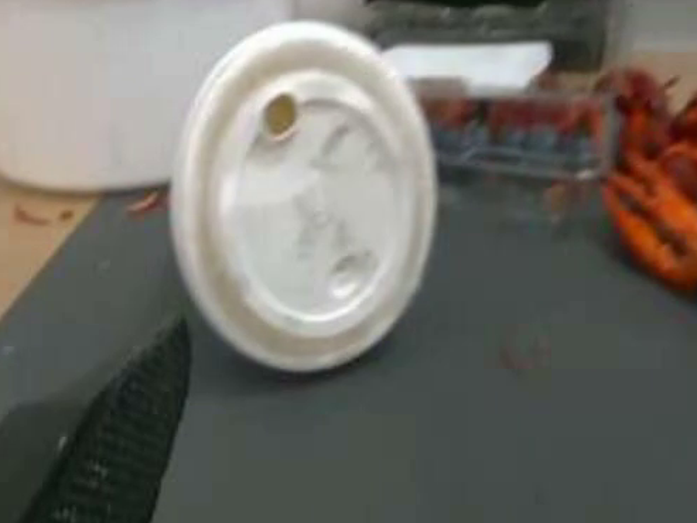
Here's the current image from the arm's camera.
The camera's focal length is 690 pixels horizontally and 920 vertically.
Pixel (26, 208) — depth (cm)?
Approximately 39.3 centimetres

Which has more distance from the camera: pixel (597, 200) or pixel (499, 417)?
Pixel (597, 200)

Estimate the true distance between pixel (547, 354) and pixel (243, 106). Report lengths in cm.
Approximately 13.0 centimetres

Hey, which is nearer the camera, pixel (243, 106) or pixel (13, 321)?
Pixel (243, 106)

Report the point-to-point distance between pixel (26, 208) and pixel (151, 38). Report lengths in cm.
Approximately 10.2 centimetres

How far from the camera would you say pixel (547, 354) is (cm)?
Approximately 25.5 centimetres

Camera distance of pixel (151, 38) (cm)?
Approximately 36.7 centimetres

